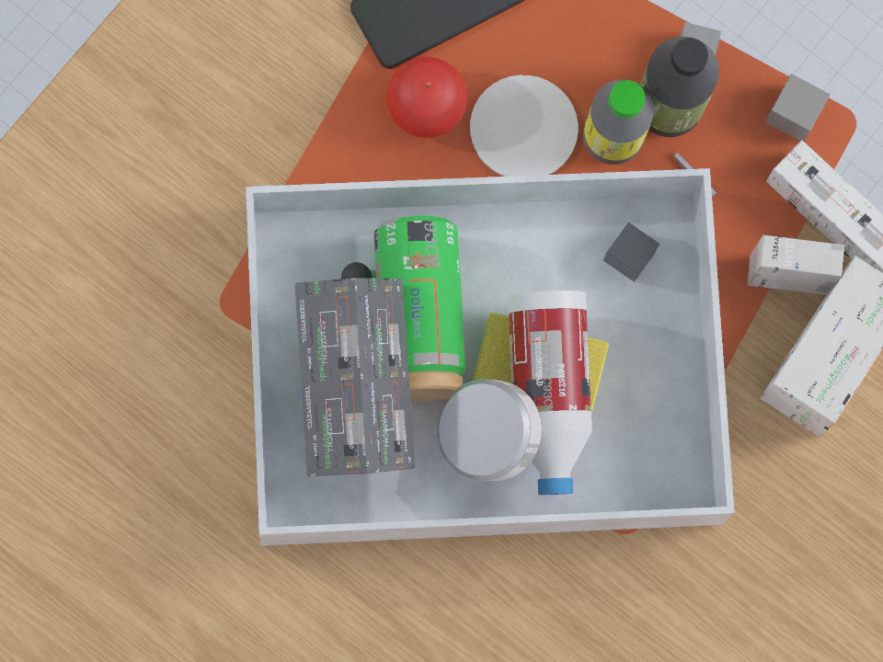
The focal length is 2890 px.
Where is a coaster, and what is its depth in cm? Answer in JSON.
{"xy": [523, 127], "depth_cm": 257.0}
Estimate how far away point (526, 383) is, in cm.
244.6
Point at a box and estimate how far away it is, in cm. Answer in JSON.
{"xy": [796, 265], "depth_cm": 247.8}
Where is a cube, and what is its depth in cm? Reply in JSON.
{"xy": [797, 108], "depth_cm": 254.8}
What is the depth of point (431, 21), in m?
2.582
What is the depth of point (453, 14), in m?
2.584
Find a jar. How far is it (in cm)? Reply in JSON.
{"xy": [427, 299], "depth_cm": 246.3}
